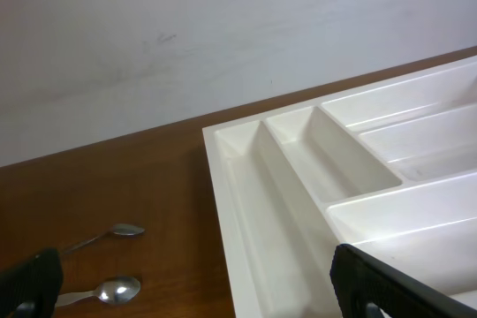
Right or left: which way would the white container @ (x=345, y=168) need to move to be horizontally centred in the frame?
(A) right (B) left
B
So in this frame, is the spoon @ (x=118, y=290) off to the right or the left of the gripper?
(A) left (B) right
A
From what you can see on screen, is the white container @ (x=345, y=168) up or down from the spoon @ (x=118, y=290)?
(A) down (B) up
B
